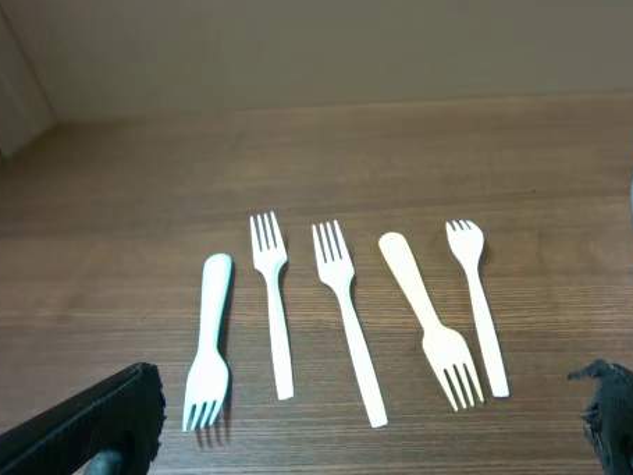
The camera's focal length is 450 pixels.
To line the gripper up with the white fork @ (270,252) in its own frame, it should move 9.2 centimeters to the left and 11.3 centimeters down.
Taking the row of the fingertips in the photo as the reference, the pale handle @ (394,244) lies above it.
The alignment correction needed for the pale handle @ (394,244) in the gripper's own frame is 1.1 centimeters to the right and 10.5 centimeters down.
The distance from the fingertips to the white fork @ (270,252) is 29.4 centimeters.
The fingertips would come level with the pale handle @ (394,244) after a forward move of 25.5 centimeters.
